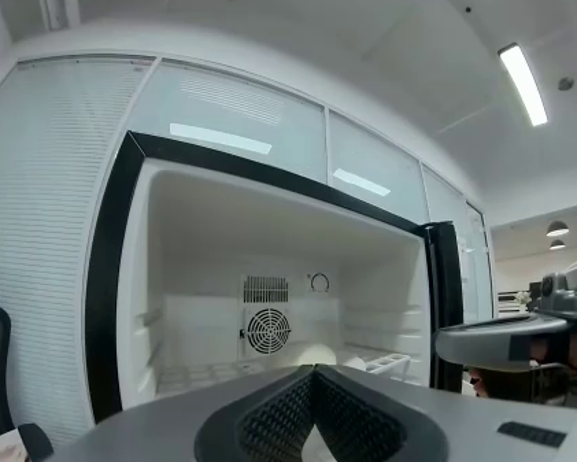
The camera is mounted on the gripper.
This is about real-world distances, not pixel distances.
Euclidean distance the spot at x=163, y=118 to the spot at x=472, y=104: 3.22 m.
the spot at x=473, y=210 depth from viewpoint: 2.40 m.
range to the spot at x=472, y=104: 1.89 m.
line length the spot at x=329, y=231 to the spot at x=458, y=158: 3.57 m.
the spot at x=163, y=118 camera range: 0.87 m.
